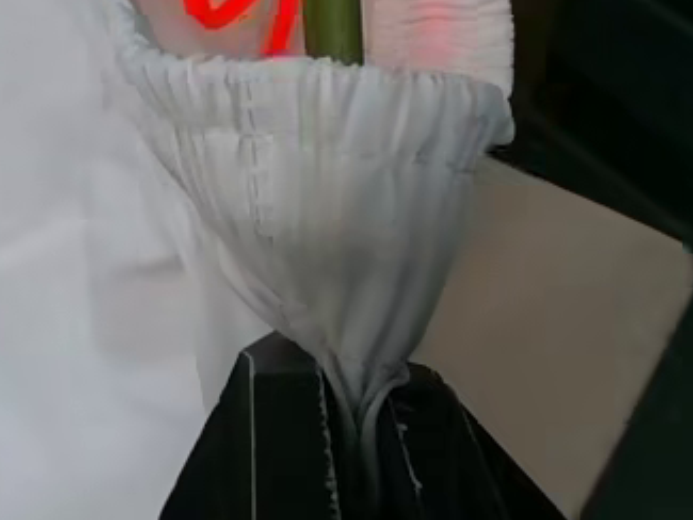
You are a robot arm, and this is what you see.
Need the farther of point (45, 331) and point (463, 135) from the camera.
That would be point (45, 331).
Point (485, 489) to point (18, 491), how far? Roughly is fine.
It comes to 22 cm.
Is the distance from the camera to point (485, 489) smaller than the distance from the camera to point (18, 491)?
Yes.
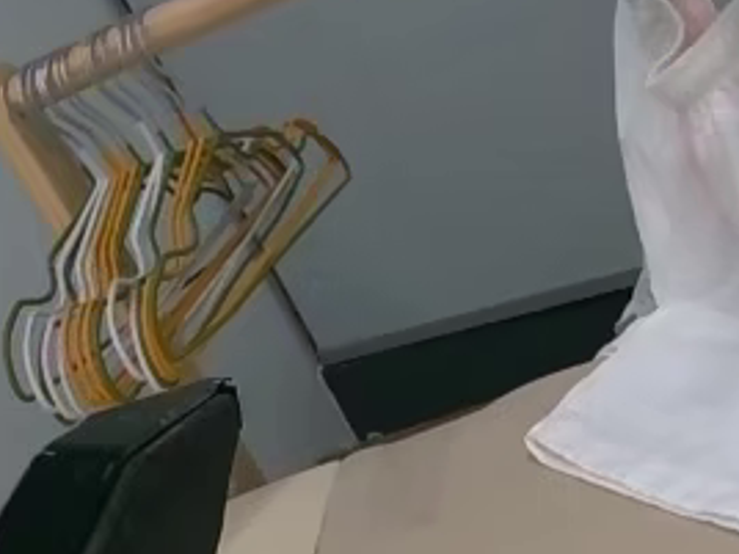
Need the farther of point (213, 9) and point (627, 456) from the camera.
That would be point (213, 9).
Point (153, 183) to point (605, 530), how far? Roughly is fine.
It comes to 35 cm.
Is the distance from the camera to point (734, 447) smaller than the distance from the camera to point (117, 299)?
Yes.
